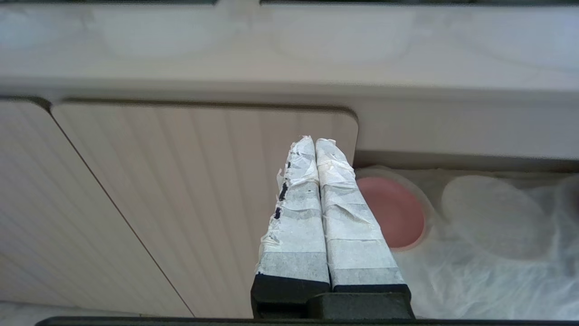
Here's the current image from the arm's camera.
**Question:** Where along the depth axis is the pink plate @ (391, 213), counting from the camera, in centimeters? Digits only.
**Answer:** 72.4

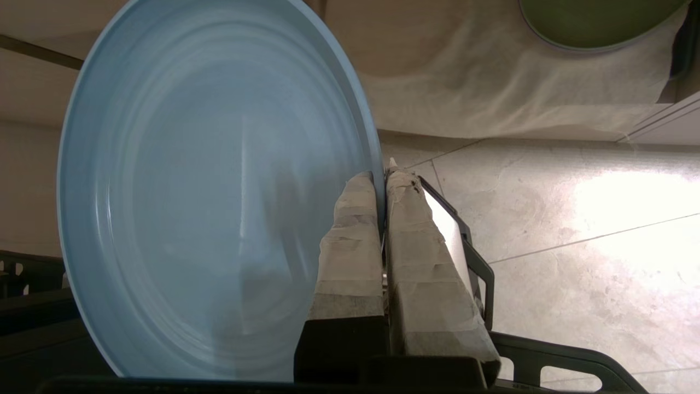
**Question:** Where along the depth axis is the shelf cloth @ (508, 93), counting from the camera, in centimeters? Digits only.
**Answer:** 53.8

